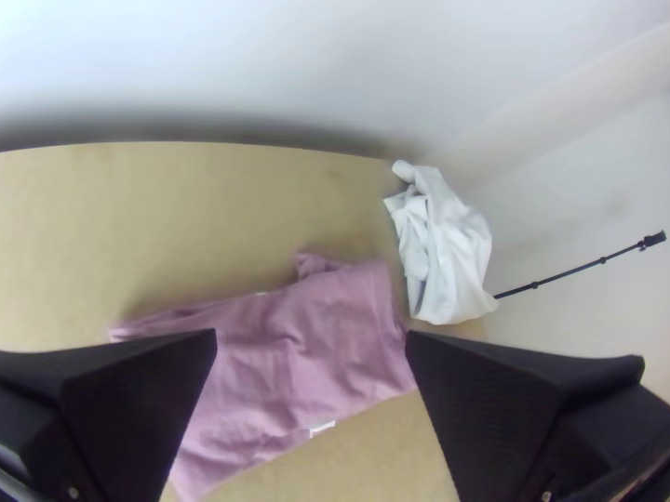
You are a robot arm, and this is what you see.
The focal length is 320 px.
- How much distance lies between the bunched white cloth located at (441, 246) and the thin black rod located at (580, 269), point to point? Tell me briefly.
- approx 36.4 inches
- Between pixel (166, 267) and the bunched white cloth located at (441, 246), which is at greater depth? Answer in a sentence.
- The bunched white cloth located at (441, 246) is deeper.
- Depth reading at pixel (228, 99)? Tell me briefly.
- Maybe 15.7 inches.
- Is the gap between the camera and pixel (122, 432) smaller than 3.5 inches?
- yes
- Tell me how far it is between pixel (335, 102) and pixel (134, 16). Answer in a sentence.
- It comes to 14.4 inches.
